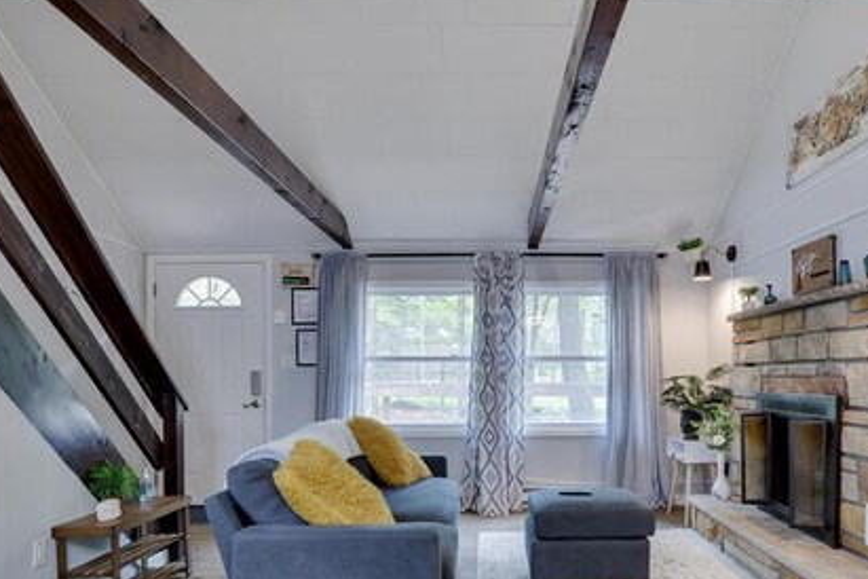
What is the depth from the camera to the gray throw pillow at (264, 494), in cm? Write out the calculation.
Opposite edges: (228, 469), (305, 524)
Physical size across the view ≈ 34.4 cm
Apparent size = √((305 - 228)² + (524 - 469)²) = 95 px
Focal length ≈ 600 px
Depth = focal length · physical size / apparent size = 600 · 34.4 / 95 = 217.3 cm
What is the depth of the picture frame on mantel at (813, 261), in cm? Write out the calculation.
Opposite edges: (814, 239), (813, 292)
Physical size across the view ≈ 30.5 cm
Apparent size = √((814 - 813)² + (292 - 239)²) = 53 px
Depth = focal length · physical size / apparent size = 600 · 30.5 / 53 = 345.3 cm
